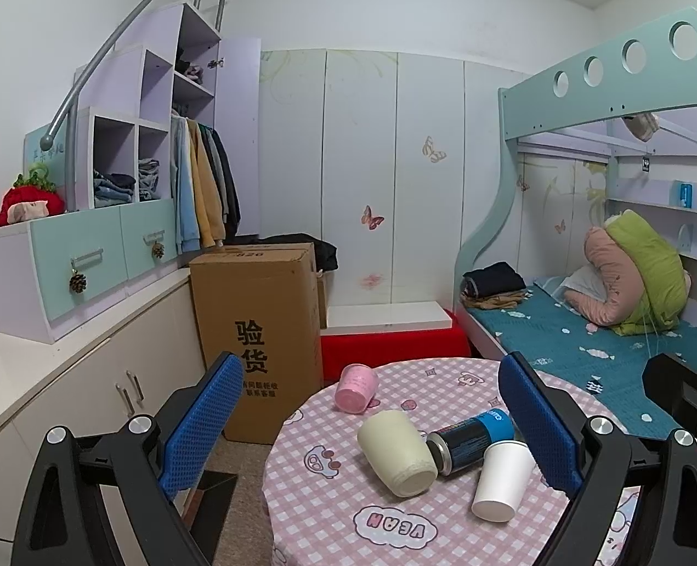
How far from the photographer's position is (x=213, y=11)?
1373 mm

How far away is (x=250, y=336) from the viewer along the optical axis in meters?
1.176

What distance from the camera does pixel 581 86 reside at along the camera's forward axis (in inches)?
34.47

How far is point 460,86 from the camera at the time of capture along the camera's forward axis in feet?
5.142

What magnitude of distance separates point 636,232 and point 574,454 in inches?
70.50

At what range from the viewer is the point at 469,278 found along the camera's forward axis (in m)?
1.683

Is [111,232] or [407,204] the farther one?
[407,204]

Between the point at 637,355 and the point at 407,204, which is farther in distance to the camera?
the point at 407,204

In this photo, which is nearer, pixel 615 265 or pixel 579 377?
pixel 579 377

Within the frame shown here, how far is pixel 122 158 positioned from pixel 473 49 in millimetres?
1860

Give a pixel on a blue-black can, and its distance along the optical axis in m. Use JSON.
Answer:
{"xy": [470, 440], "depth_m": 0.366}

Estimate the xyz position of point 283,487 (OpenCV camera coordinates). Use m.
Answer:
(-0.087, 0.262, 0.370)

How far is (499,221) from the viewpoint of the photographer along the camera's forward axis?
5.745 feet

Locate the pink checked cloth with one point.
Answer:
(370,561)

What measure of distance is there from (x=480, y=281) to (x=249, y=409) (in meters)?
1.259

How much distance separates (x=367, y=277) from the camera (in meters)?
1.855

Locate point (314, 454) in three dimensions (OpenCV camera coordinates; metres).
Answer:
(-0.051, 0.244, 0.433)

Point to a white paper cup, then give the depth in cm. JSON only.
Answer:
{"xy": [500, 480], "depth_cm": 29.5}

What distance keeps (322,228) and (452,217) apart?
0.715 metres

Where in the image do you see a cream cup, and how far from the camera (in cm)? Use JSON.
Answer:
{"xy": [398, 453], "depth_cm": 35.0}

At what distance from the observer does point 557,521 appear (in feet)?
0.853

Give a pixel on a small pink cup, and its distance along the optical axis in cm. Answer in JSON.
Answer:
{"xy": [355, 388], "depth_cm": 51.5}
